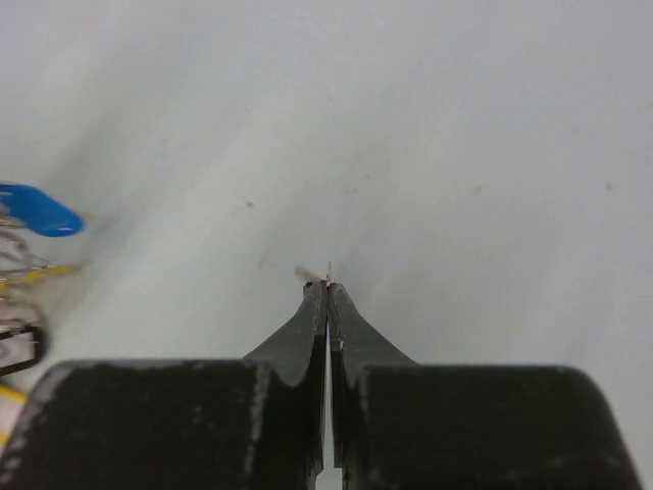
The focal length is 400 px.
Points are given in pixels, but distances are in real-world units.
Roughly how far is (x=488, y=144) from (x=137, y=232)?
0.218 metres

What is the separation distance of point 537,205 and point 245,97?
7.63 inches

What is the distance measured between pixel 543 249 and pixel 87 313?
256 mm

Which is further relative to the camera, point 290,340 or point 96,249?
point 96,249

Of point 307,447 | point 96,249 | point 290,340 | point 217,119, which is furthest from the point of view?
point 217,119

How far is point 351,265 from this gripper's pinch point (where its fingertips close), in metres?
0.075

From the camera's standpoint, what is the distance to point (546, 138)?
9.64 inches

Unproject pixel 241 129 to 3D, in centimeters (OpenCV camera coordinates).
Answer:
(-5.7, -7.6, 25.4)

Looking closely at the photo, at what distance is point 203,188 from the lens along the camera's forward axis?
24.1 centimetres

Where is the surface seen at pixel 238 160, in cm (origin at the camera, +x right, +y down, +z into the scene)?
(-5.7, -5.4, 24.7)

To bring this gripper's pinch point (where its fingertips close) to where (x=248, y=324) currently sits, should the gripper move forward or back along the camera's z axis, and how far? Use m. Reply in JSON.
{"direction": "forward", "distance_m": 0.065}

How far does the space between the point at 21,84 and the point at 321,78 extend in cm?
20.5

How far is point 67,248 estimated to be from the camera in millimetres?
231

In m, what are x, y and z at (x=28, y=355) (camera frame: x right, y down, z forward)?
(-0.159, 0.057, 0.207)

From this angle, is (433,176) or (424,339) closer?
(424,339)

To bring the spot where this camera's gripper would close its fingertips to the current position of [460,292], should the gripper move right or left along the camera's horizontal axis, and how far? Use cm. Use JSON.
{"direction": "right", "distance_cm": 7.1}

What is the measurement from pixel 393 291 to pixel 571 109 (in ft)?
0.546

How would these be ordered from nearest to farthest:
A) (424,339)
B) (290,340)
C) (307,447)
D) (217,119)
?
(307,447) < (290,340) < (424,339) < (217,119)

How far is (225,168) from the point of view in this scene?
0.804 ft

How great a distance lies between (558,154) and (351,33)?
0.159m

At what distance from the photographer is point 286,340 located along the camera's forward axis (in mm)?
92

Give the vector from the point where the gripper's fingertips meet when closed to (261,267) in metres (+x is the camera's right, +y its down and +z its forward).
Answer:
(-0.038, -0.005, 0.075)

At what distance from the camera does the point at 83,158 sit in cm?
24.9

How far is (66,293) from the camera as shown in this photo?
0.728 ft

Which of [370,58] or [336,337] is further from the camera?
[370,58]

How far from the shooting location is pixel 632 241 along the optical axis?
0.221 meters

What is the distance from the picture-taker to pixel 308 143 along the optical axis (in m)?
0.249
